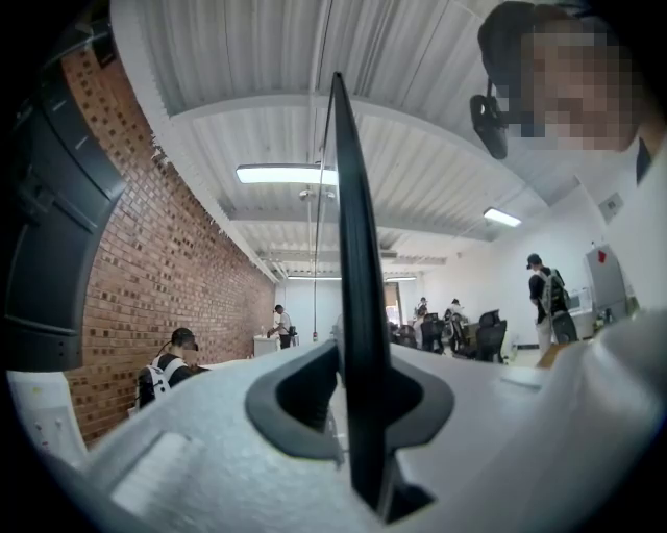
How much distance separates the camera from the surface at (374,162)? 1.52 m or so.
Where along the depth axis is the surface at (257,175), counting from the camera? The surface at (257,175) sits about 1.17 m away.
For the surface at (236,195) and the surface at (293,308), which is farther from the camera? It would be the surface at (293,308).
